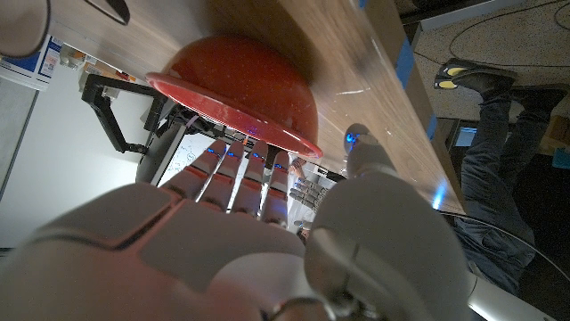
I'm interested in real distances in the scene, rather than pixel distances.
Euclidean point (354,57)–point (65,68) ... 101.8 inches.
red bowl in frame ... 1.
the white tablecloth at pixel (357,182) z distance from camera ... No white tablecloth in view.
